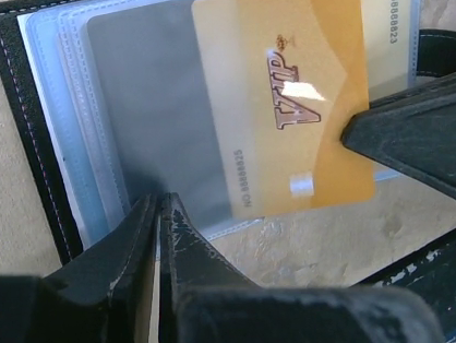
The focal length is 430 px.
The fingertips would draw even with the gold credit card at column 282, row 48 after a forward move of 1.4 inches.
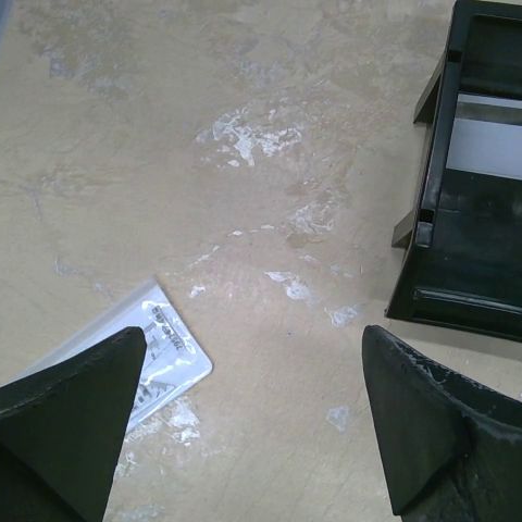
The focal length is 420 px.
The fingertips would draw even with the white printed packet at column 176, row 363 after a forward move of 2.8 inches.
